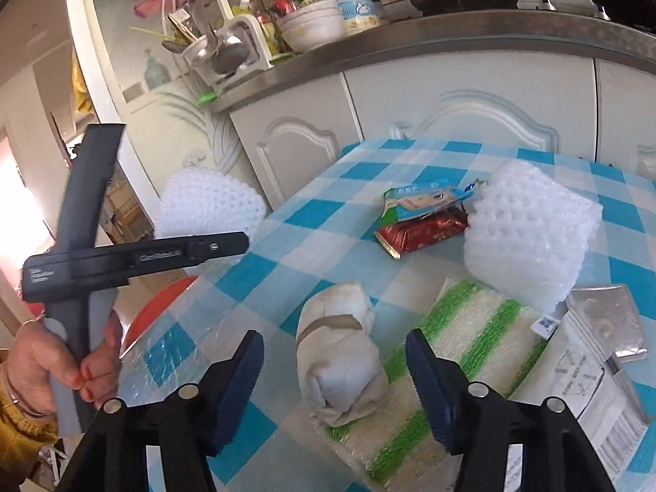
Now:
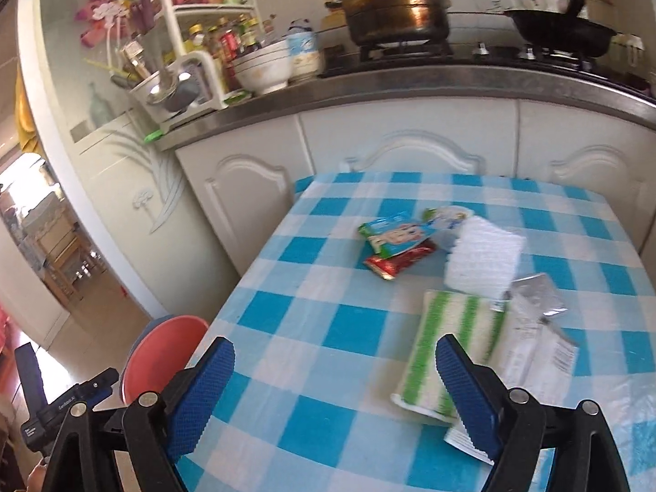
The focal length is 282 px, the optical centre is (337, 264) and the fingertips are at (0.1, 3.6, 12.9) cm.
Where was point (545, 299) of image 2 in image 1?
[619, 328]
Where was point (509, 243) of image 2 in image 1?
[570, 205]
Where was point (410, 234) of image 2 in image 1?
[434, 198]
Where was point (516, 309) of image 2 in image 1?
[570, 336]
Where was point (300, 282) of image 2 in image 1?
[293, 248]
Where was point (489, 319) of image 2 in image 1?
[525, 346]
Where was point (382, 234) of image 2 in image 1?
[401, 197]
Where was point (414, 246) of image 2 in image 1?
[434, 214]
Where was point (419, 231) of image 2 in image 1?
[448, 196]
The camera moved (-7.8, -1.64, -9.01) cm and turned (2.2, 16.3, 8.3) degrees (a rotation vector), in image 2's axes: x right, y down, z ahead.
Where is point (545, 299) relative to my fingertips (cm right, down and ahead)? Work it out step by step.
In image 1: (619, 328)
Lens distortion: too large to triangulate
Depth ≈ 24.1 cm
Right of the camera ≈ 22.4 cm
Down from the camera ≈ 3.8 cm
From the fingertips = (right, down, depth) - fingertips = (22.4, 3.8, 24.1) - (0.1, 3.6, 12.9) = (22.3, 0.2, 11.2) cm
If I closed now, would that point be between the fingertips? no
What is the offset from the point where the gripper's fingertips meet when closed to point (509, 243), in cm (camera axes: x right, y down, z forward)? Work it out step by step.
In image 1: (570, 205)
Lens distortion: too large to triangulate
Depth ≈ 22.6 cm
Right of the camera ≈ 15.9 cm
Down from the camera ≈ -1.9 cm
From the fingertips = (right, down, depth) - fingertips = (15.9, -1.9, 22.6) - (0.1, 3.6, 12.9) = (15.8, -5.5, 9.7) cm
If I closed now, would that point be between the fingertips? no
